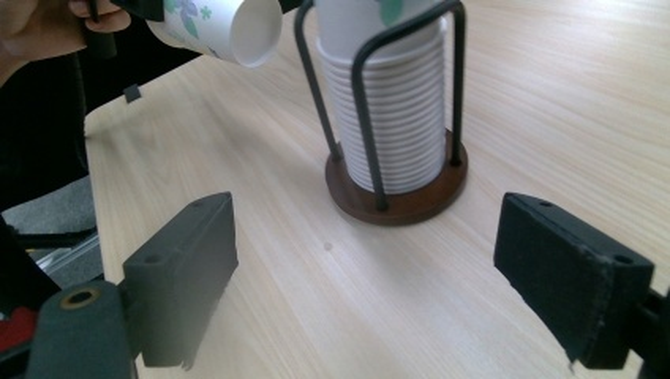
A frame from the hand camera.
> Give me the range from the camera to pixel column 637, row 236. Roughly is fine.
19 cm
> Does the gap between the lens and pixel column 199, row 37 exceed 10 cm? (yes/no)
yes
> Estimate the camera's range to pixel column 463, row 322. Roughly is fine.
19 cm
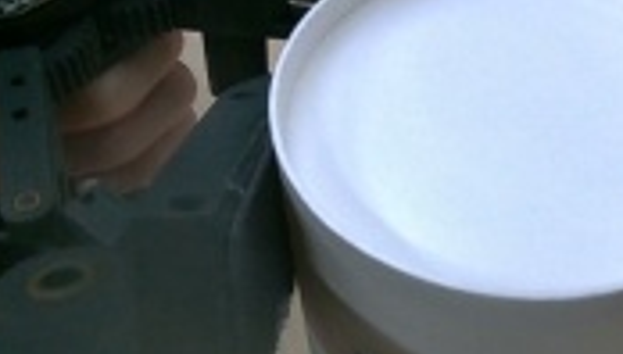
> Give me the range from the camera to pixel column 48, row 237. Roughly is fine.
16 cm
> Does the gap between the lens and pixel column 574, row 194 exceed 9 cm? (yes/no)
no
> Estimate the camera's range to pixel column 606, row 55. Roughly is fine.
8 cm
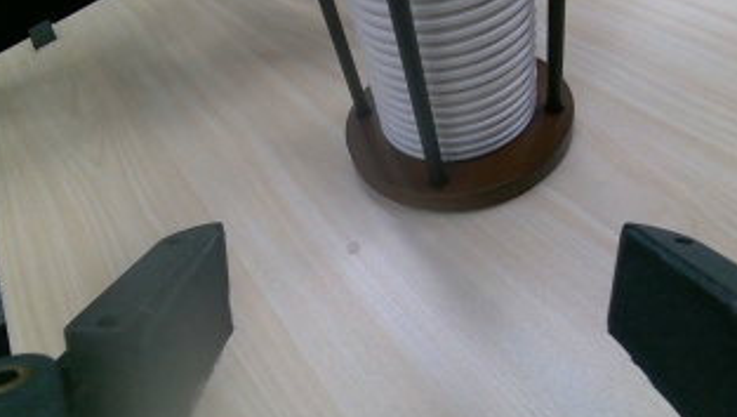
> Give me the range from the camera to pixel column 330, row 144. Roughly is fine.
27 cm
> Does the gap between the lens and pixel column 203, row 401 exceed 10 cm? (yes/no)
yes
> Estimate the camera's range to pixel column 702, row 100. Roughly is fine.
23 cm
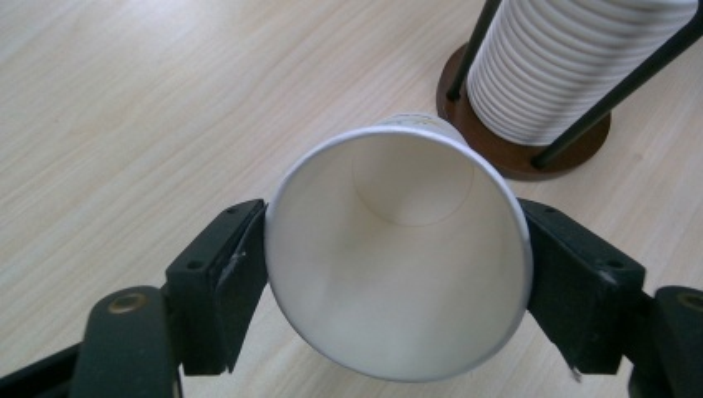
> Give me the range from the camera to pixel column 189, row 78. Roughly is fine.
23 cm
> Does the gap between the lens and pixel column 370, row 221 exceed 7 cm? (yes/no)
yes
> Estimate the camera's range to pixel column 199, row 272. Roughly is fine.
6 cm
